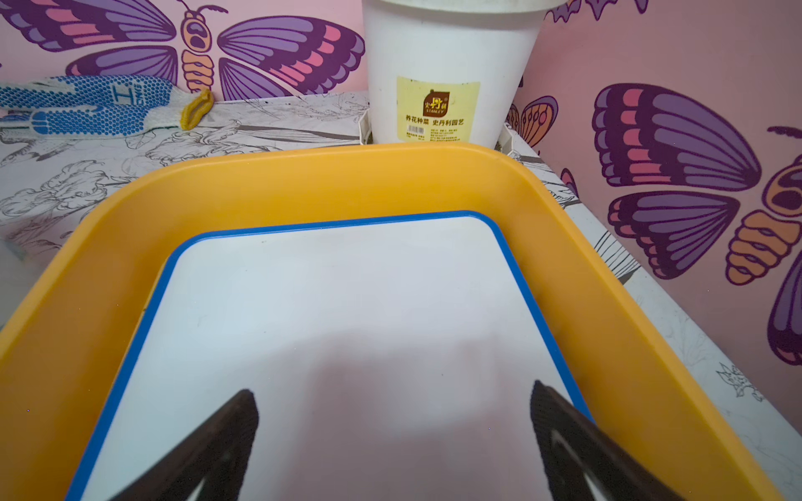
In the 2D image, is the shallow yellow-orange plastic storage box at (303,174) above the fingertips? Yes.
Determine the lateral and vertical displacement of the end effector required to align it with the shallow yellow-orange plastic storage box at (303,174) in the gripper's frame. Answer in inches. Left by 2.4 inches, up by 1.7 inches.
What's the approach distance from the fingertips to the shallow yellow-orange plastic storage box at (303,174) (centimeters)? Roughly 12.3 centimeters.
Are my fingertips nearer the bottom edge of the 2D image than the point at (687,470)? No.
